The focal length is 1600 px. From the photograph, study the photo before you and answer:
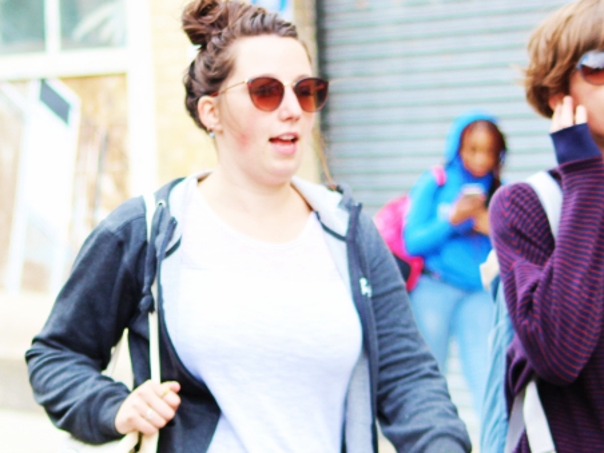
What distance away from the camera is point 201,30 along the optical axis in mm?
3406

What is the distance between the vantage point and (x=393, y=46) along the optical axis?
10.4 m

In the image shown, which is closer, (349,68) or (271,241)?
(271,241)

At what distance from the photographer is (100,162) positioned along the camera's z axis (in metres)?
11.3

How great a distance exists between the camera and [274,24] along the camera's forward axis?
3381 mm

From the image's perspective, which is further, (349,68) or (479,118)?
(349,68)

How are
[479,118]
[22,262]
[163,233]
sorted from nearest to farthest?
[163,233] → [479,118] → [22,262]

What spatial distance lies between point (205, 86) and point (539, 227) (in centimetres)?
80

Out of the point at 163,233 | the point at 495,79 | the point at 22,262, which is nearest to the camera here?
the point at 163,233

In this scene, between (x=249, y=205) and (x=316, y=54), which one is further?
(x=316, y=54)

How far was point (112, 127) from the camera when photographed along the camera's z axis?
36.9 feet

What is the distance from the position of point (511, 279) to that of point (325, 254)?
0.46 m

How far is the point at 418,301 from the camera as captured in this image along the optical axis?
8117 millimetres

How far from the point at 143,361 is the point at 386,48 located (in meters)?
7.40

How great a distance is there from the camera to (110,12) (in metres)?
11.3

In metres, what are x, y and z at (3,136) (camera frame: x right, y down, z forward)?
(-2.23, -0.67, 11.89)

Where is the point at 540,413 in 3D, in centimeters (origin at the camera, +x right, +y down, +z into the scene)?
(51, 40, 343)

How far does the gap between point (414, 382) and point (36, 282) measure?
8.68m

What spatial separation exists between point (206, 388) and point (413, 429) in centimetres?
42

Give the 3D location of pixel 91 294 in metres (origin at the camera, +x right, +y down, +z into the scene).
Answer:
(-0.43, 0.14, 3.25)

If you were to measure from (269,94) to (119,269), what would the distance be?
1.54ft

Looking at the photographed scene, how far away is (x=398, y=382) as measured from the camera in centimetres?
330

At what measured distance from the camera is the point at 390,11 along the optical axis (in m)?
10.4
